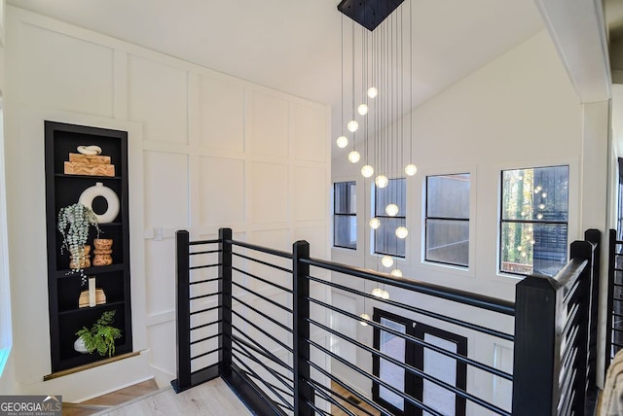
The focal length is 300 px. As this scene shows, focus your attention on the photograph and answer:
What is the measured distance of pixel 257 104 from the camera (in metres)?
3.82

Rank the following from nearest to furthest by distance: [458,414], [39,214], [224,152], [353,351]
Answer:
1. [39,214]
2. [224,152]
3. [458,414]
4. [353,351]

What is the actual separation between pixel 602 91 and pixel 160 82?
3915mm

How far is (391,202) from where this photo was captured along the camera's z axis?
588cm

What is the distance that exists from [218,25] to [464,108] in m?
3.71

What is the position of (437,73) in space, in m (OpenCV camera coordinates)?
(1.85, -1.98, 4.42)

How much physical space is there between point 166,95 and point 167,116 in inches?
8.1

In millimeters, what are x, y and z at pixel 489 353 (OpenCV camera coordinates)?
(2568, 2104, 4348)

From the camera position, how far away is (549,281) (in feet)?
2.52

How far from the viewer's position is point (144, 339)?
2.89 metres

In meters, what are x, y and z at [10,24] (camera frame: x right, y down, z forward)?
(-2.27, -1.38, 2.26)

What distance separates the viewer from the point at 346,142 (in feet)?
10.8

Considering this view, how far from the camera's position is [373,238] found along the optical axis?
19.8 feet

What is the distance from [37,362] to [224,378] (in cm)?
153

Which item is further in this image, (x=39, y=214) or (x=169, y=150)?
(x=169, y=150)

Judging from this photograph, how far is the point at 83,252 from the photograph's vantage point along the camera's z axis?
99.7 inches

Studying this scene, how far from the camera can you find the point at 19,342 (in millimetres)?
2307

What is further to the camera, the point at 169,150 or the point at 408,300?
the point at 408,300

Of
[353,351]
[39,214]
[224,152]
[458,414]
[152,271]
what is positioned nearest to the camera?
[39,214]

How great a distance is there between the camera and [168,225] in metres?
3.08

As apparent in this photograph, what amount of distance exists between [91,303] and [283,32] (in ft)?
10.4

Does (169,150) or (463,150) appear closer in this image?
(169,150)

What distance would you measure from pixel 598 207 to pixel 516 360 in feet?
8.79
